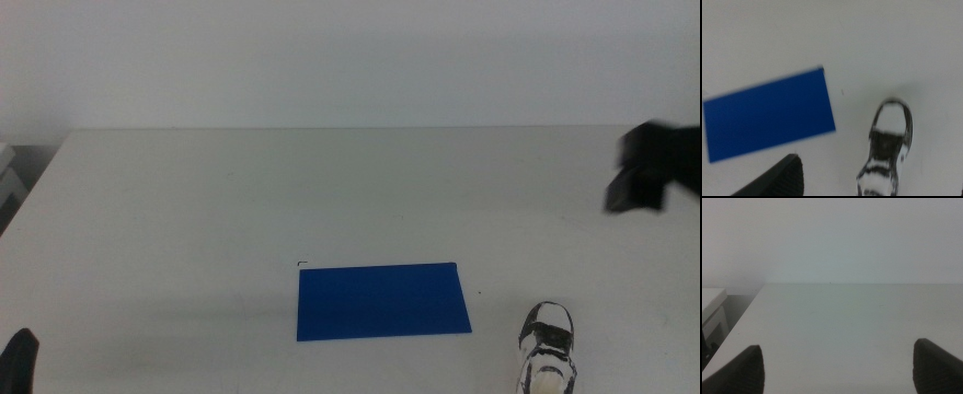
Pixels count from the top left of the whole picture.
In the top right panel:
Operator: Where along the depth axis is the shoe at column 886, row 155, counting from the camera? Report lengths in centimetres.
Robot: around 29.3 centimetres
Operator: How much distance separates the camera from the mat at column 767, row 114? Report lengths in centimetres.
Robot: around 38.9 centimetres
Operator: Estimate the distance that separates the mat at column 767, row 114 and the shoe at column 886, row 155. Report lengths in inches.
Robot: around 7.6 inches
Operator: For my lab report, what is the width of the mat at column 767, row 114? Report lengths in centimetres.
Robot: around 9.4 centimetres
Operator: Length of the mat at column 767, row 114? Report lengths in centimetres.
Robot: around 19.1 centimetres
